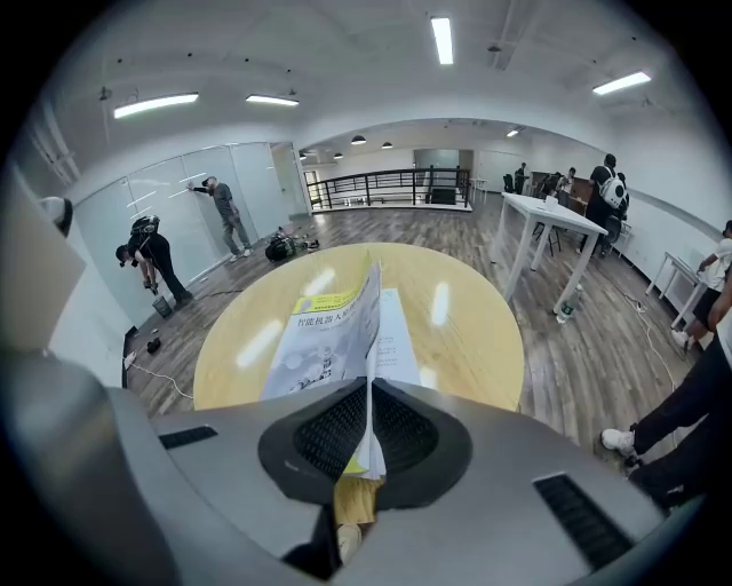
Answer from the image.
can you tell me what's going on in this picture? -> a gripper is pinching the pages of a book with chinese text on a round yellowish wooden table, while several people stand or bend around a large room with a grey wood-look floor.
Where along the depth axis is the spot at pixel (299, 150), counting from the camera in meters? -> 4.121 metres
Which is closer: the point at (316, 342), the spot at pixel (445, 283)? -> The point at (316, 342)
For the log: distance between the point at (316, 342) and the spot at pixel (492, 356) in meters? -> 0.234 metres
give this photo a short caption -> gripper over a round table
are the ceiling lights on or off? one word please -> on
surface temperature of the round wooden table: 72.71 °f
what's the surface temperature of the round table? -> 72.71 °f
